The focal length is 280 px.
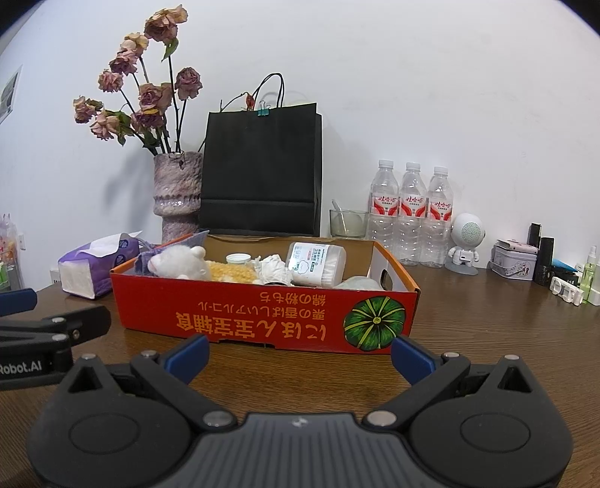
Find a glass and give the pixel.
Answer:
[347, 223]

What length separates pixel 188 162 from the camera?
1.845 feet

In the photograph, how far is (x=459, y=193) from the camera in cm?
56.5

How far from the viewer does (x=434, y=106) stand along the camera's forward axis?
20.26 inches

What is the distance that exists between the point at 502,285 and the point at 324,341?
1.502 ft

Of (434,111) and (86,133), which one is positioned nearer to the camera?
(434,111)

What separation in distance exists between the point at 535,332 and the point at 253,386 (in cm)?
37.9

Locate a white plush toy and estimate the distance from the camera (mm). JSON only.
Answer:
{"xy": [179, 262], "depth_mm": 259}

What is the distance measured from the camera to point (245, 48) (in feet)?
1.79

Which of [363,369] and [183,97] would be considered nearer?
[363,369]

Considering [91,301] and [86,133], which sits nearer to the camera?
[91,301]

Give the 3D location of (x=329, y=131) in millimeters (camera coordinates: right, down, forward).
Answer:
(66, -322, 583)

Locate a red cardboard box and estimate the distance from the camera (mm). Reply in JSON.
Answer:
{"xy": [262, 315], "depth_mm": 255}

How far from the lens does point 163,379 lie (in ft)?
0.23

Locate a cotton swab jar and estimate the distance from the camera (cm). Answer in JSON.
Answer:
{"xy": [315, 265], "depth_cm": 40.7}

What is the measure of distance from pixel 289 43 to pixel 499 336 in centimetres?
75.2

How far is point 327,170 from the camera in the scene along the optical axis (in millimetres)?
613

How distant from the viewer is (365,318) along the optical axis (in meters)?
0.25

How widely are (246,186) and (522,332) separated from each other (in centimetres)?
55.5

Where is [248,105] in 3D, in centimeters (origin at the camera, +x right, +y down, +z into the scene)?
(-11.7, -36.7, 53.3)

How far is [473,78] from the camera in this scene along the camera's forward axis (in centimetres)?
46.4
